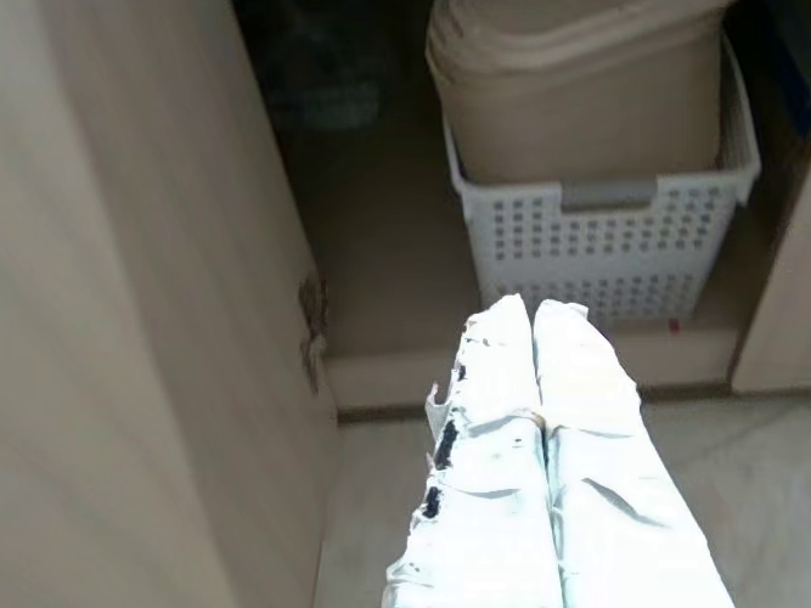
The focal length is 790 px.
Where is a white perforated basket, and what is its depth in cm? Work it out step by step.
Pixel: (606, 247)
Endpoints: (469, 237), (758, 165)
Apparent size = √((758 - 469)² + (237 - 165)²) = 298 px
True size ≈ 24.9 cm
Depth = focal length × true size / apparent size = 790 × 24.9 / 298 = 66.0 cm
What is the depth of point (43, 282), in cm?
33.2
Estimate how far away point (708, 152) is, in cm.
69.4
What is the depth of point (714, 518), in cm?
77.3
